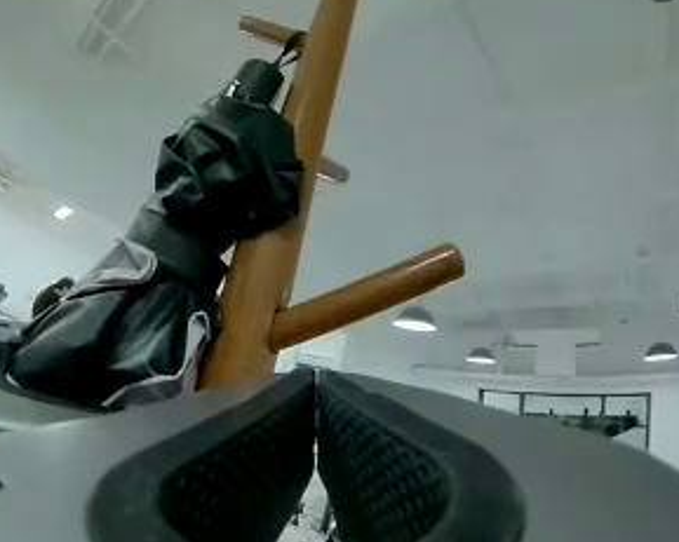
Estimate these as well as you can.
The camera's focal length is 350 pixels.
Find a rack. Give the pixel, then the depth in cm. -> (x=301, y=132), 20 cm
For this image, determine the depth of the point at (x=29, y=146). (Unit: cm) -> roughly 241 cm
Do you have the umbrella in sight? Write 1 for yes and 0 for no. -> 1
